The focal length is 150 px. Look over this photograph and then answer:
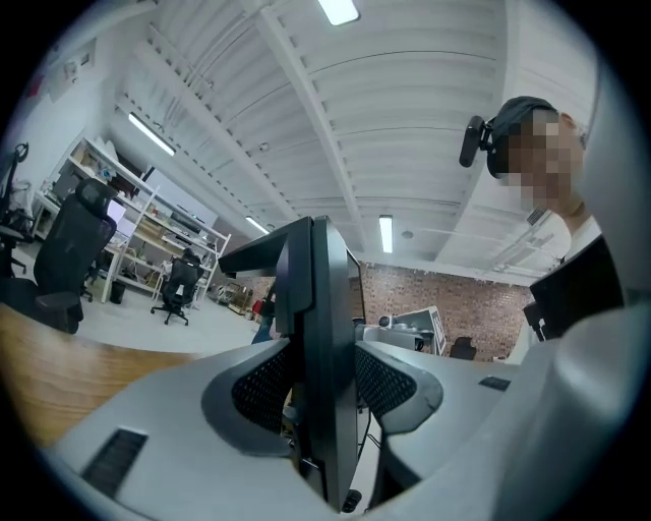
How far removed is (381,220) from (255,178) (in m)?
2.20

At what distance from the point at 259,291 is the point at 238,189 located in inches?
111.87

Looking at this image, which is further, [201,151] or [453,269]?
[453,269]

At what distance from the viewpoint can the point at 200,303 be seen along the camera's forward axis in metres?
2.95

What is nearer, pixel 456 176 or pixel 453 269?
pixel 456 176

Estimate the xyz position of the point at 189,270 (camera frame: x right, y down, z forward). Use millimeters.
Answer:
(-2061, 200, 1870)

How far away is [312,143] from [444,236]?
9.286 ft

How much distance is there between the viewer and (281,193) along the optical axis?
2.90 metres

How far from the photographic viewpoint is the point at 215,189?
299.1 centimetres

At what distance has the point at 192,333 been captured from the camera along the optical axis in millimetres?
1779

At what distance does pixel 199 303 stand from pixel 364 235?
4.09 m

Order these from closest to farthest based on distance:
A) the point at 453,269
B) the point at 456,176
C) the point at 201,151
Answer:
the point at 456,176 < the point at 201,151 < the point at 453,269

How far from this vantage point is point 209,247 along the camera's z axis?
3014 millimetres

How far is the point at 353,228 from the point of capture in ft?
11.01

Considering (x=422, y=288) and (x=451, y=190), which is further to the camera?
(x=422, y=288)

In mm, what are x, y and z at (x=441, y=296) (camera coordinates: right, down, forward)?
(2422, 827, 2689)

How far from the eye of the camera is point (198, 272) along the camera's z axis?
2.02 meters

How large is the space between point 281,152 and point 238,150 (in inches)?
29.02

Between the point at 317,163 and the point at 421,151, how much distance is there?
136.1cm

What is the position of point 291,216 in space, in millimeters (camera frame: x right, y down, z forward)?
(-765, -916, 3322)

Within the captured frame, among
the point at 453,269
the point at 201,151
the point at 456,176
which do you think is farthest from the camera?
the point at 453,269

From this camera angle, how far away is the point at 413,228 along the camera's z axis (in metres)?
2.65

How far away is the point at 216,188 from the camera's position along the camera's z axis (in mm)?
3003
